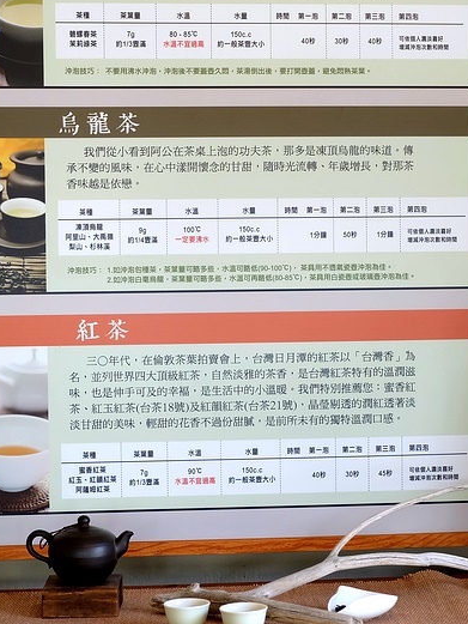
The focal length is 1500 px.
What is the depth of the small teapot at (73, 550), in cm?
211.0
